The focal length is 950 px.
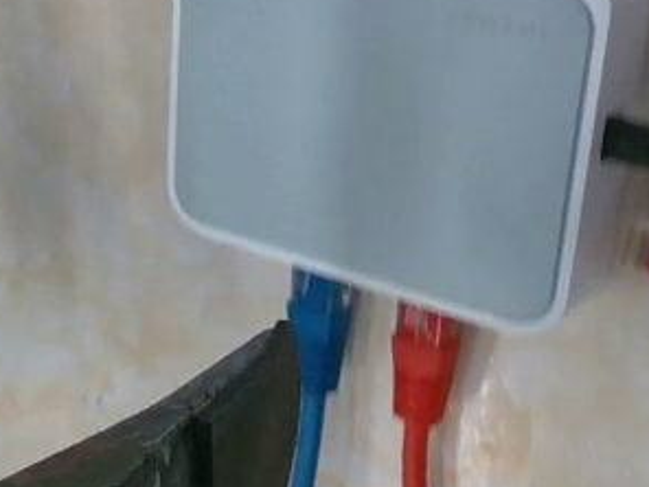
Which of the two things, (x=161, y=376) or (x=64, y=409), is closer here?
(x=161, y=376)

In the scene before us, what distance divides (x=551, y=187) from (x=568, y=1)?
3.4cm

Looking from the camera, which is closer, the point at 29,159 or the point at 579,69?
the point at 579,69

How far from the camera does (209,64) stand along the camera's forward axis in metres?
0.216

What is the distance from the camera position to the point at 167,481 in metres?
0.095

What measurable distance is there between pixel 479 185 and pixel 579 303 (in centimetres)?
3.8

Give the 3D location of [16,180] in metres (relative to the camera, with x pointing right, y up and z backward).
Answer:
(-0.089, 0.019, -0.305)

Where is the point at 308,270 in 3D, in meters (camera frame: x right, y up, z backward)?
(-0.003, -0.006, -0.220)

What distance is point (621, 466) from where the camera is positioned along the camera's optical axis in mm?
199

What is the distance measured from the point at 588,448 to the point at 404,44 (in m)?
0.096

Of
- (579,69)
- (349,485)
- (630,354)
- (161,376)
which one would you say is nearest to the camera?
(579,69)

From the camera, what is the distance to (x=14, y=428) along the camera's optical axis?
0.334 m

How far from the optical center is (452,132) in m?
0.184

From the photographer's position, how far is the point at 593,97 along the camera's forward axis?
164 mm

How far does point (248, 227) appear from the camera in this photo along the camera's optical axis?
218 millimetres

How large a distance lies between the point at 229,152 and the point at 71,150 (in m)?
0.086

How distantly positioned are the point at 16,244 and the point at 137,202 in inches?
2.24

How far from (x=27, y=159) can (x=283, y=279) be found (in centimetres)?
9.9

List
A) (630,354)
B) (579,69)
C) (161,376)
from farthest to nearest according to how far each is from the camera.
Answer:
(161,376) → (630,354) → (579,69)

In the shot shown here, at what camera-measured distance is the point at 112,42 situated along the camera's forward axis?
268 mm

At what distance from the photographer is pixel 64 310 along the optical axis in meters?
0.304

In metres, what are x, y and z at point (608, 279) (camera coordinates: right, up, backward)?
(0.059, -0.008, -0.192)

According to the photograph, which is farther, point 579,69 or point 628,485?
point 628,485
